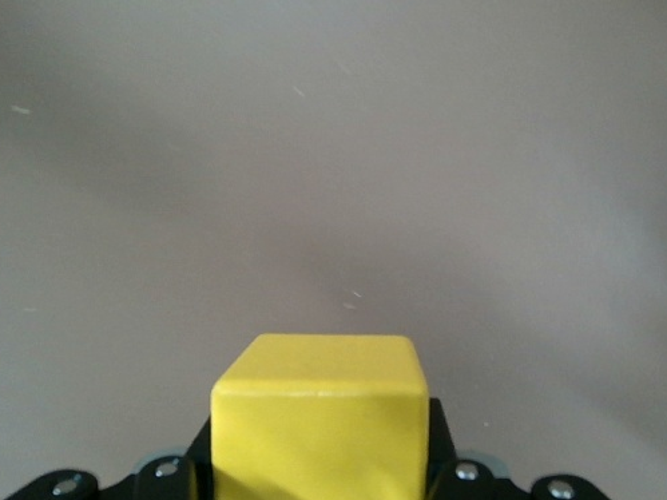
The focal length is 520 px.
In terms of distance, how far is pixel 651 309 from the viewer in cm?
37.3

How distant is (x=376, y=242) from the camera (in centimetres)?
37.3

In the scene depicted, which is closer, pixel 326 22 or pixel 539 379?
pixel 326 22

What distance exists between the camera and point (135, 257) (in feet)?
1.273

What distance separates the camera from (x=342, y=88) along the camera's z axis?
347 mm

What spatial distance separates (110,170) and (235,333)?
0.148 m

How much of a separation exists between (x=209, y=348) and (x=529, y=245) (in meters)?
0.252

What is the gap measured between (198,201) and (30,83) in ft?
0.445

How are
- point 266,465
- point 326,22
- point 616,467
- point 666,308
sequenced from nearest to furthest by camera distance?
point 266,465 < point 326,22 < point 666,308 < point 616,467

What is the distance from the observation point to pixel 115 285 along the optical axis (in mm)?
395

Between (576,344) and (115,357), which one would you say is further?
(115,357)

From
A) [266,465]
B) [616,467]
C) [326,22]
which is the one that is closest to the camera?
[266,465]

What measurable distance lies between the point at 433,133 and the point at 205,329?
0.223 meters

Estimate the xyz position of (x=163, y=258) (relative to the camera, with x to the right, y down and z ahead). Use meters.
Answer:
(-0.124, 0.006, 0.387)

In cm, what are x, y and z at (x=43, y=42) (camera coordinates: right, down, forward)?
(-19.3, -13.9, 35.2)

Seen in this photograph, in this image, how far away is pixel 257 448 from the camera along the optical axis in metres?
0.121

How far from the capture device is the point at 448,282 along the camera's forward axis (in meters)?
0.378

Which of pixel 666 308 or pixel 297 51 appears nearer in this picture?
pixel 297 51

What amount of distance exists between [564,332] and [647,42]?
0.212 m

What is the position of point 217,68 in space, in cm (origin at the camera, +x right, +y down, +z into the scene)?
(-7.8, -12.2, 34.9)

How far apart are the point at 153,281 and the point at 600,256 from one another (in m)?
0.330

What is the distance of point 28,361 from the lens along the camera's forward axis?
41.6 centimetres

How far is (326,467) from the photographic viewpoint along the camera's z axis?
0.395 feet
